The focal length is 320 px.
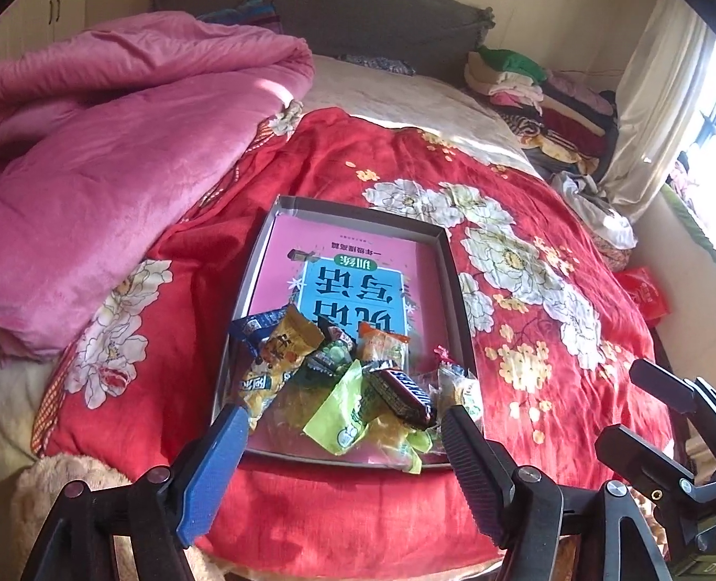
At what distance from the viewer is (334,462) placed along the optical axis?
0.688 feet

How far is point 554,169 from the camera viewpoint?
1482mm

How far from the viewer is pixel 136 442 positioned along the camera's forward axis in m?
0.202

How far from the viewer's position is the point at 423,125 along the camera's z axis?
85.4 cm

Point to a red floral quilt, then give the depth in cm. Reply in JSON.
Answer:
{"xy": [538, 332], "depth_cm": 37.0}

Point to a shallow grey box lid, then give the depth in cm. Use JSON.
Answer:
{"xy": [451, 280], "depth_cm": 37.5}

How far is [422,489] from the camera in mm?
235

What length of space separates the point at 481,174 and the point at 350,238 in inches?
17.12

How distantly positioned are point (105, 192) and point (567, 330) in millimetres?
601

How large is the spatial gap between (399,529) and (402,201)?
0.445 metres

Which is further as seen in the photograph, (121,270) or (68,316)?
(121,270)

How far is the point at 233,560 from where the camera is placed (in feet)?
0.596

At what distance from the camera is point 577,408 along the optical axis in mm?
316

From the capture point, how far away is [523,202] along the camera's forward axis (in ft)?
2.096

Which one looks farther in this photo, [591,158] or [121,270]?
[591,158]

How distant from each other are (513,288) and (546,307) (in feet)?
0.183

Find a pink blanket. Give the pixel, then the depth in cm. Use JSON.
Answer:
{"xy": [92, 175], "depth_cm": 26.1}

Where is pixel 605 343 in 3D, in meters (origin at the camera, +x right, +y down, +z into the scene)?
(0.414, 0.074, 0.419)

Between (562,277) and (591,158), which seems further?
(591,158)

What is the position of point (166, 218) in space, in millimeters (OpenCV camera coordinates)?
(-227, -92, 332)
